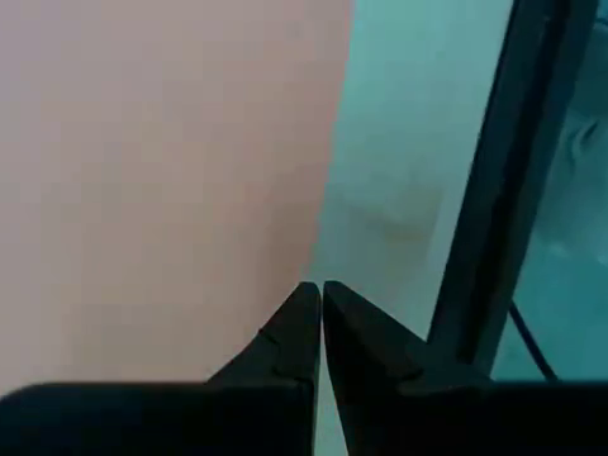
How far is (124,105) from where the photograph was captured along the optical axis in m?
0.115

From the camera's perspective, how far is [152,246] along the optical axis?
0.123 m

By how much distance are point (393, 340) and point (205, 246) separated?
0.231ft

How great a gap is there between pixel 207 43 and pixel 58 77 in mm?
43

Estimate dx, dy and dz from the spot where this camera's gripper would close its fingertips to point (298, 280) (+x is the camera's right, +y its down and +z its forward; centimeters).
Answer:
(-0.7, -0.4, 1.5)

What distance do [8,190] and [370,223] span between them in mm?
107

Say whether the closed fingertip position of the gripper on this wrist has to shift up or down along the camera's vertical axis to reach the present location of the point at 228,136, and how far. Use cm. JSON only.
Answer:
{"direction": "up", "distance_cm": 4.7}

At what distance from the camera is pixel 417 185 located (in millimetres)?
117

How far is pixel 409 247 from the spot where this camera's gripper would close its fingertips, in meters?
0.030

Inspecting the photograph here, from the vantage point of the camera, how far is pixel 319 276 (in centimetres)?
12.1

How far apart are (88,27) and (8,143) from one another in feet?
0.133

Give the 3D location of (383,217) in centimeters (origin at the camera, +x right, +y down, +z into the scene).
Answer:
(2.2, -0.3, 11.8)

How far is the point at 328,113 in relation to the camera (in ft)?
0.386

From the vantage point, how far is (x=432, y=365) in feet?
0.206

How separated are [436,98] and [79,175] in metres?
0.104

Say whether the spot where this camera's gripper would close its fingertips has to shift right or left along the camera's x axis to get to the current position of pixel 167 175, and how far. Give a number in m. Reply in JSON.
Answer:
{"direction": "left", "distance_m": 0.046}

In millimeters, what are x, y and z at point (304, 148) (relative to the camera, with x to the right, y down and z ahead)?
(0, -23, 119)

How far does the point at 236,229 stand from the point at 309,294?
0.039 m

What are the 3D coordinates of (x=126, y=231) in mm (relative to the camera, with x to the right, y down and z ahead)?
(-54, 1, 122)

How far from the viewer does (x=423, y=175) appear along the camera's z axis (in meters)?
0.117

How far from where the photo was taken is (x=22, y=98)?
11.2cm

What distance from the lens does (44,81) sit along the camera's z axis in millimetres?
112
